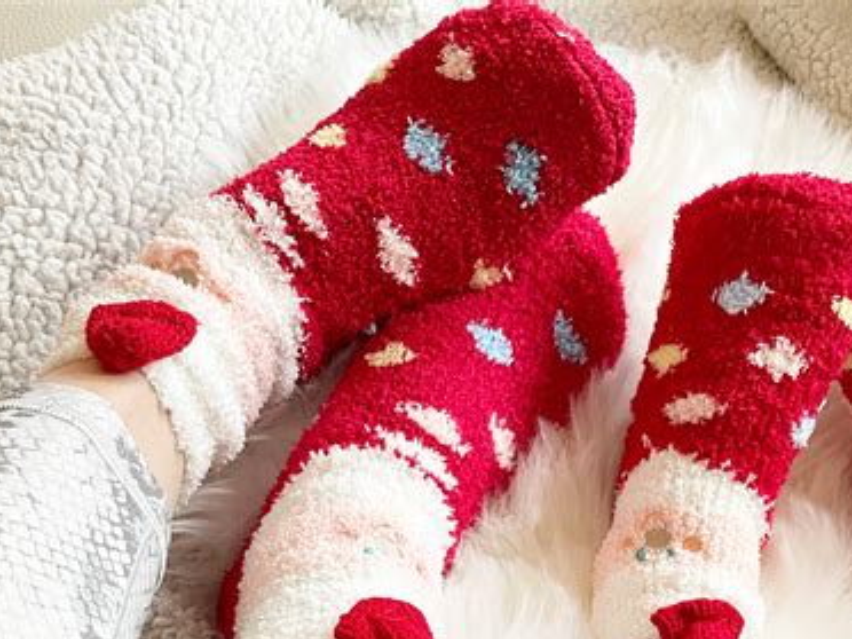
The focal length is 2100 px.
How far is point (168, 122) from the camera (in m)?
0.91
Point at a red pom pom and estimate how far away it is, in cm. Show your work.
Pixel: (138, 333)
Opposite edges: (88, 342), (195, 326)
Apparent size = sqrt((195 - 88)^2 + (342 - 326)^2) = 108 px
Physical size: about 4.2 cm
Distance from the camera = focal length * physical size / apparent size = 2100 * 4.2 / 108 = 81.7 cm
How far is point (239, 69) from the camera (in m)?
0.94
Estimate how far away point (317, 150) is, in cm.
90.3
